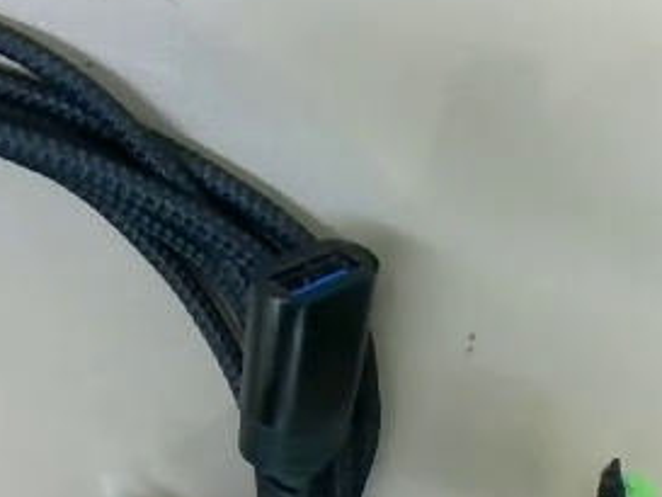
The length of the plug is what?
3.7cm
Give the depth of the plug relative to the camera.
11.9cm
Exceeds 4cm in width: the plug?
no
